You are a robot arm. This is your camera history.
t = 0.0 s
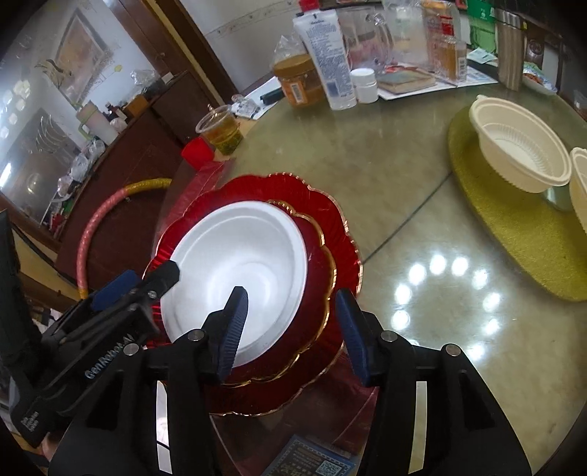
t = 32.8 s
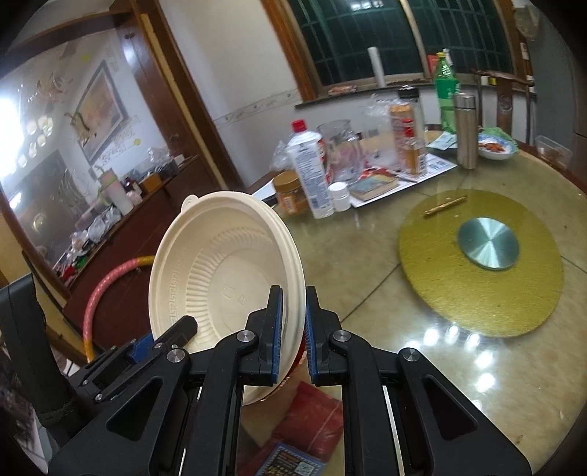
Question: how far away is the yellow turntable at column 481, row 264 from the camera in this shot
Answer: Maybe 243mm.

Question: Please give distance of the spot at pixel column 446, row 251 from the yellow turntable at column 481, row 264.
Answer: Around 62mm, point to point.

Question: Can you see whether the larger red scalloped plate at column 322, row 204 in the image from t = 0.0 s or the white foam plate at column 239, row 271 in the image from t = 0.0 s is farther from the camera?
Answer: The white foam plate is the more distant one.

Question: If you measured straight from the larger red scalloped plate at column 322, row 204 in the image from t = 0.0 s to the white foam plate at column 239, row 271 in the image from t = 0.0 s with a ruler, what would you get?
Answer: I get 92mm.

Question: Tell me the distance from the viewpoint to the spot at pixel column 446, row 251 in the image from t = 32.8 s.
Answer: About 289mm from the camera.

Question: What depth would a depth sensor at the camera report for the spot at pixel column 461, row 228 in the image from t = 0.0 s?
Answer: The spot at pixel column 461, row 228 in the image from t = 0.0 s sits about 183mm away.

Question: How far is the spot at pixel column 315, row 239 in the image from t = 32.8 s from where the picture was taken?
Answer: About 449mm from the camera.

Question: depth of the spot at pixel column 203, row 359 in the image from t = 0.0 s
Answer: About 68mm from the camera.

